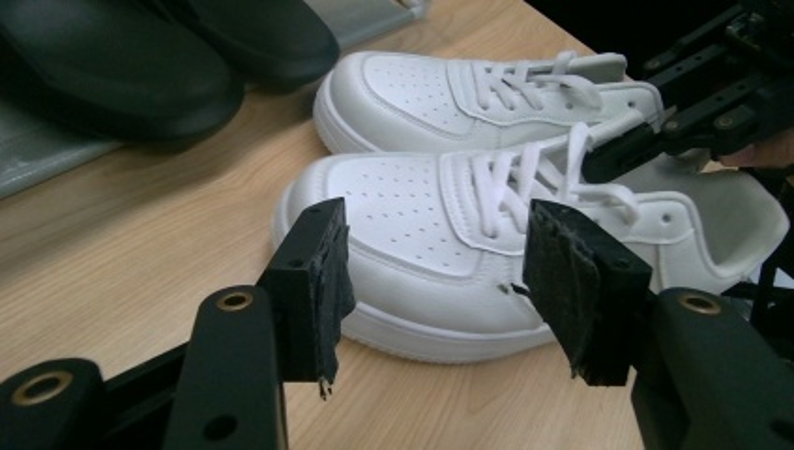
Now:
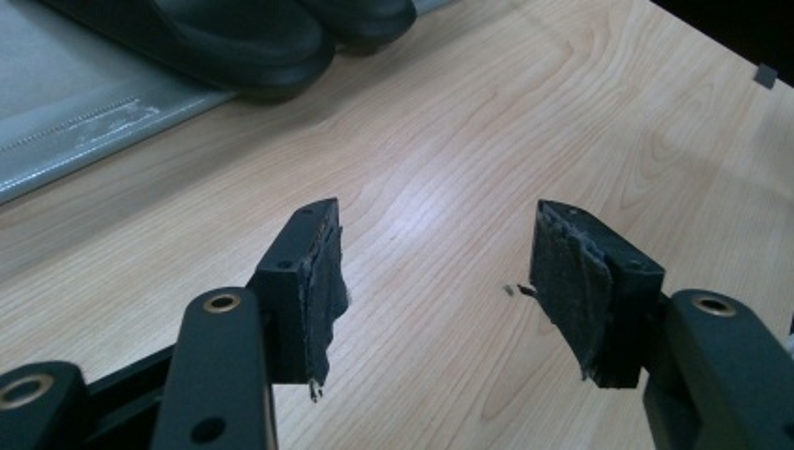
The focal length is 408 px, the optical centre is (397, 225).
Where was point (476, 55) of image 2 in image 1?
hidden
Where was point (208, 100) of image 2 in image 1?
[88, 150]
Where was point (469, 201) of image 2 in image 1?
hidden
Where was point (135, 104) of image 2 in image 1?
out of view
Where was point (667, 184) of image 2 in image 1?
hidden
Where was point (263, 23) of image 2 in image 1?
[159, 62]
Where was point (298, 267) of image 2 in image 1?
on the gripper
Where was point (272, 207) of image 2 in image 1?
[169, 283]
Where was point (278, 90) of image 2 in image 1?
[177, 143]
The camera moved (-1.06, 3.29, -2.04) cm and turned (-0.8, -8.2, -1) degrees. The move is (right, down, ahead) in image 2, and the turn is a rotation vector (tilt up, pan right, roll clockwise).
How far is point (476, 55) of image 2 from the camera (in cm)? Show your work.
Match in image 1: hidden, so can't triangulate
Estimated depth ~ 35.0 cm
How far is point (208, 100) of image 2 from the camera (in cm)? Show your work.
Match in image 1: (88, 150)
Lens distortion: small
With the camera's turn undone = (88, 150) rotated by (0.8, 8.2, 1) degrees = (172, 147)
Shift in y = 147 - 100 = 47 px
Pixels from centre = 147 - 225 = -78 px
Depth = (focal length * move down - pixels from centre * move ahead) / shift = (408 * 3.29 - (-78) * (-2.04)) / 47 = (1342.32 - 159.12) / 47 = 1183.2 / 47 = 25.2 cm
